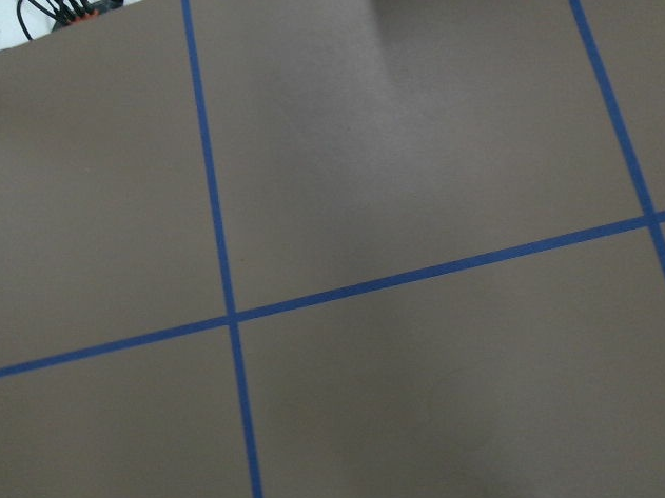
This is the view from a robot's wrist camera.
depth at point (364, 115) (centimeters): 50.3
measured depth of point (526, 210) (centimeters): 45.5
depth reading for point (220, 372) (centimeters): 48.7
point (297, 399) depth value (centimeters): 46.7
